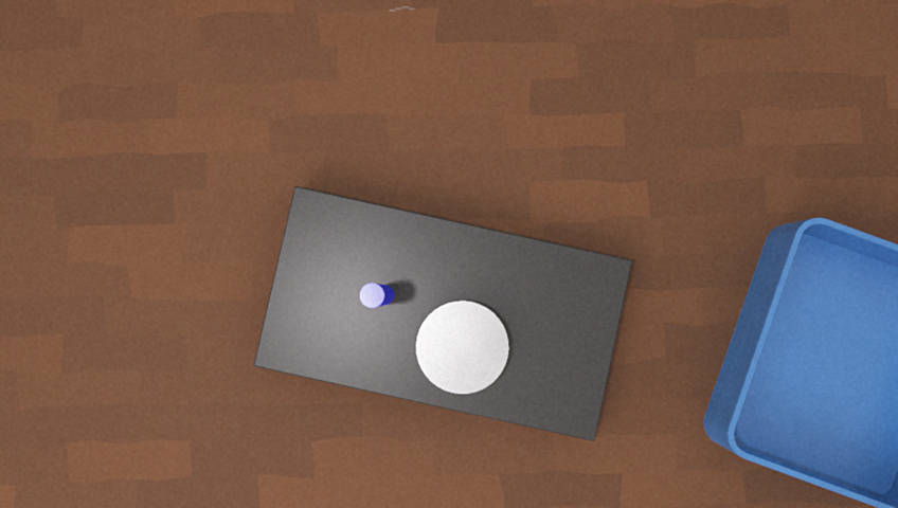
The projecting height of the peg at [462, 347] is 11mm.
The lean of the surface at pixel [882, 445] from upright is 90°.
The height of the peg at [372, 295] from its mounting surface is 54mm.
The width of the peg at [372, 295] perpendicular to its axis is 8mm.
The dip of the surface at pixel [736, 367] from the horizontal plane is 90°.
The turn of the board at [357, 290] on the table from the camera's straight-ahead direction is 81°.
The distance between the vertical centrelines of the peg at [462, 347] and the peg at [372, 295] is 38mm.
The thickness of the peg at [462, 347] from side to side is 36mm.
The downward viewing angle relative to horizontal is 87°.
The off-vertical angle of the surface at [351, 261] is 90°.
